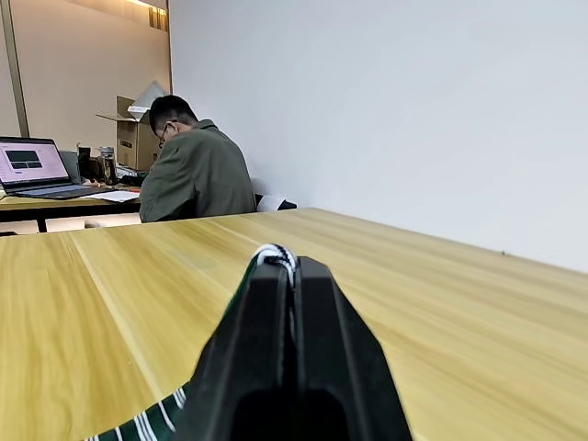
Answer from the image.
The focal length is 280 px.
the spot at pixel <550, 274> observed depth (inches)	23
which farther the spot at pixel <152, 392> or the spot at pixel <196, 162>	spot at pixel <196, 162>
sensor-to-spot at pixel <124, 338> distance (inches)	14
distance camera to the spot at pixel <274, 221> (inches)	36
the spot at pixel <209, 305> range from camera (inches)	17
